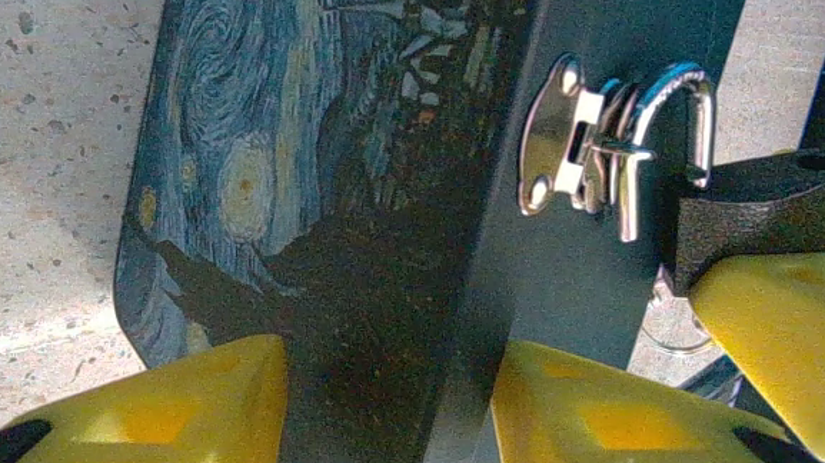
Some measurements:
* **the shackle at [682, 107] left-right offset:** Right 2.1 inches
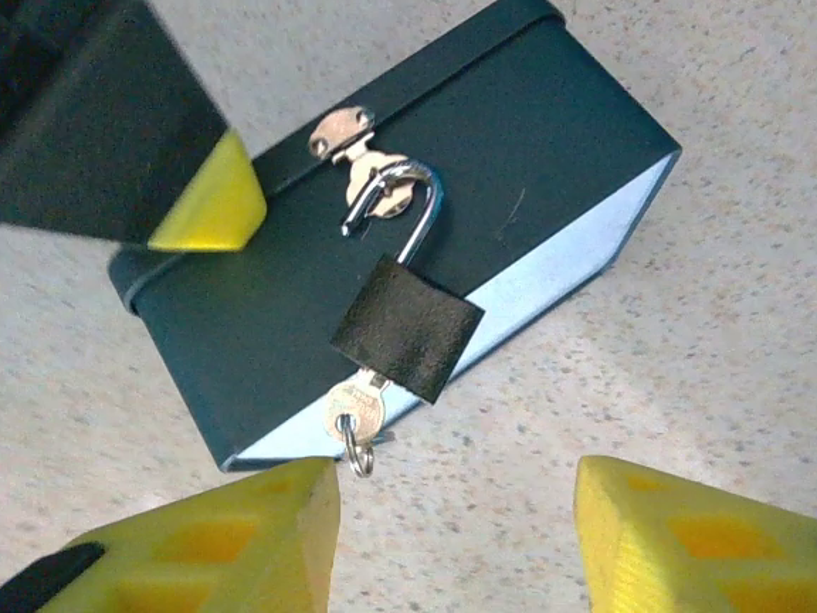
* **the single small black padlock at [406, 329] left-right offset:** Left 0.5 inches
